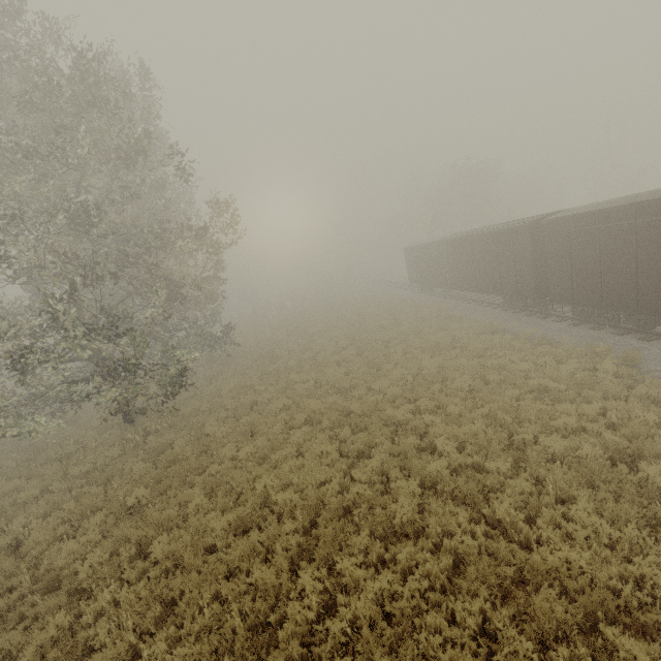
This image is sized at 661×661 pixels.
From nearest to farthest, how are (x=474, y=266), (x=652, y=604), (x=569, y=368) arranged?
1. (x=652, y=604)
2. (x=569, y=368)
3. (x=474, y=266)

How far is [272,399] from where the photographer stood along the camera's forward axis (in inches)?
593

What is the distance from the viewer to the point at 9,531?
9477 mm

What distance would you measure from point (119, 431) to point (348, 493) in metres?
11.8

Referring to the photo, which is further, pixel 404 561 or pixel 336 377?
pixel 336 377

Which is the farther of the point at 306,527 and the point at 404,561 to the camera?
the point at 306,527

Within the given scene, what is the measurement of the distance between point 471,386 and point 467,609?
7.37 meters

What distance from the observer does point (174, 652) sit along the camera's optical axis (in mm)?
5066

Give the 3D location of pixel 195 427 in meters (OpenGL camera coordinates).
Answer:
(-5.23, -3.75, -12.82)

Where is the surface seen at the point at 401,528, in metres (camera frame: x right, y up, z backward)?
(1.48, -4.14, -6.91)

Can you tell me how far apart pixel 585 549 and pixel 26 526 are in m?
14.1

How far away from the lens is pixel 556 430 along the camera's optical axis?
8820mm

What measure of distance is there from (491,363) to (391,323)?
11.5 m

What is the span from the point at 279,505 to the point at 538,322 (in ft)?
49.5

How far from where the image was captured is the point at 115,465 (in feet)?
39.7

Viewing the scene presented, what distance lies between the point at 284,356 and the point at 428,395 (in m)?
11.9

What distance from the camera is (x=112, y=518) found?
28.2ft

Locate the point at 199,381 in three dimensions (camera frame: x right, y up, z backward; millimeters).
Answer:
(-7659, -2997, -19375)

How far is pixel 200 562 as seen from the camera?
682 centimetres

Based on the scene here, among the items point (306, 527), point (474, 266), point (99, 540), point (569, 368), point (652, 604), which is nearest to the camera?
point (652, 604)

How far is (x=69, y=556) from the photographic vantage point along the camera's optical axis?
797cm

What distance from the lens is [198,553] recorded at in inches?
285

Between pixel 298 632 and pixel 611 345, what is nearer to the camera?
pixel 298 632
